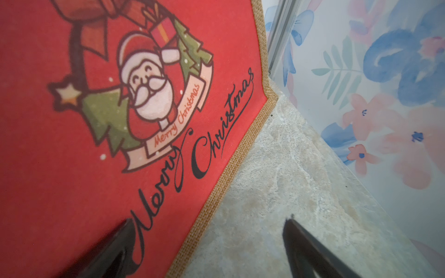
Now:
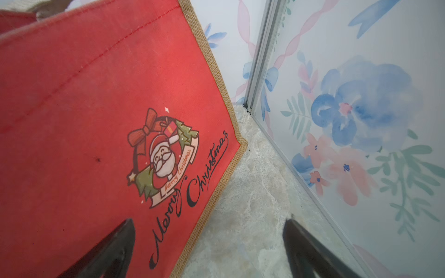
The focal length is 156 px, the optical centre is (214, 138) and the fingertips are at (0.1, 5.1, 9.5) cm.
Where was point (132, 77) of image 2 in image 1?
out of view
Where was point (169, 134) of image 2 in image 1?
[162, 42]
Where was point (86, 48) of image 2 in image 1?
out of view
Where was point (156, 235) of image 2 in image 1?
[139, 219]
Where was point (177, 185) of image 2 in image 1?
[176, 141]
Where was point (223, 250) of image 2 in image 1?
[242, 242]
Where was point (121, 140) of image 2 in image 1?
out of view
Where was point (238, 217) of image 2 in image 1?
[261, 197]
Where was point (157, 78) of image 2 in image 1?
out of view
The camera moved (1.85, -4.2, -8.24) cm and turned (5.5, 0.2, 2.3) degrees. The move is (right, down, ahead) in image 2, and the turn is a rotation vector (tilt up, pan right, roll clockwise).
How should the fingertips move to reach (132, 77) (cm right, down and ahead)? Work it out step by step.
Same point in image 1: out of view, so can't triangulate
Estimated depth ≈ 14.2 cm
Right of the camera ≈ -7.4 cm
Down from the camera ≈ -5.2 cm
From the fingertips = (right, down, depth) - fingertips = (-7.4, -5.2, 14.2) - (0.1, 5.1, 9.5) = (-7.5, -10.3, 4.7) cm
Between the fingers? no
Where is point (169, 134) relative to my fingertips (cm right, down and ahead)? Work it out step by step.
Same point in image 1: (162, 42)
Lens distortion: small
With the camera's turn undone = (162, 42) rotated by (-5.5, -0.2, -2.3) degrees = (161, 63)
Shift in y = 63 - 134 = -71 px
Pixels from centre = 63 - 138 = -75 px
Depth = (focal length * move down - pixels from centre * move ahead) / shift = (156 * (-4.2) - (-75) * (-8.24)) / (-71) = (-655.2 - 618) / (-71) = -1273.2 / (-71) = 17.9 cm
Right of the camera = (x - centre x) * depth / focal length = (169 - 214) * 17.9 / 156 = -5.2 cm
Down from the camera = (y - centre y) * depth / focal length = (134 - 138) * 17.9 / 156 = -0.5 cm
From the fingertips = (right, down, depth) - fingertips = (-5.2, -0.5, 17.9) - (0.1, 5.1, 9.5) = (-5.3, -5.6, 8.4) cm
Between the fingers? no
